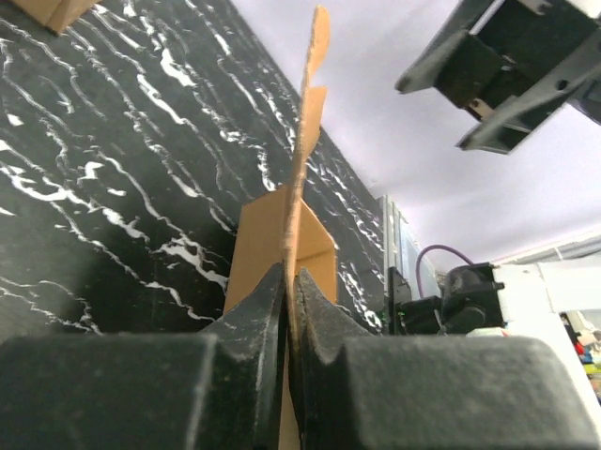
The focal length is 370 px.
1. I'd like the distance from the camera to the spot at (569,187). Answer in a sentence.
From where the picture was taken, the spot at (569,187) is about 68 centimetres away.
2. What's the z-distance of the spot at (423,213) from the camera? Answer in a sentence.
The range from the camera to the spot at (423,213) is 78 centimetres.
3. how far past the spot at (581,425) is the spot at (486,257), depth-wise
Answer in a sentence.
The spot at (486,257) is more remote from the camera than the spot at (581,425) by 80 centimetres.
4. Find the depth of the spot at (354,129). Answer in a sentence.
The spot at (354,129) appears at a camera distance of 67 centimetres.
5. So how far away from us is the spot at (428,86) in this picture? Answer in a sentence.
Seen from the camera, the spot at (428,86) lies at a depth of 32 centimetres.
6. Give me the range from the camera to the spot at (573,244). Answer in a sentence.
From the lens, the spot at (573,244) is about 73 centimetres away.
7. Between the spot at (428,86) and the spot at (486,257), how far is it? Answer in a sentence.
The segment joining the spot at (486,257) and the spot at (428,86) has a length of 63 centimetres.
